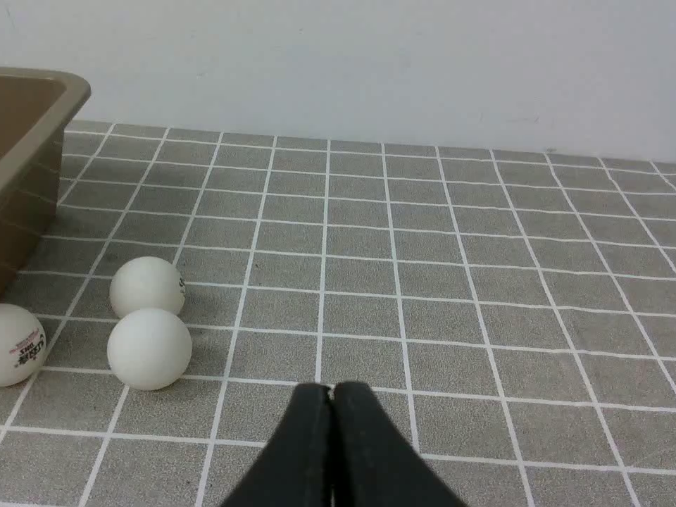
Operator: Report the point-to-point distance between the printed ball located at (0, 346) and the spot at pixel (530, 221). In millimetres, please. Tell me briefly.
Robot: Close to 369 mm.
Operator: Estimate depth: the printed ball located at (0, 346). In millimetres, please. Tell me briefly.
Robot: Estimated at 294 mm.
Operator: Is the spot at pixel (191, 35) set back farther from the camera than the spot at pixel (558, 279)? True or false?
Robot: true
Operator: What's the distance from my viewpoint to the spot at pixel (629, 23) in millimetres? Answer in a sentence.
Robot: It's roughly 526 mm from the lens.
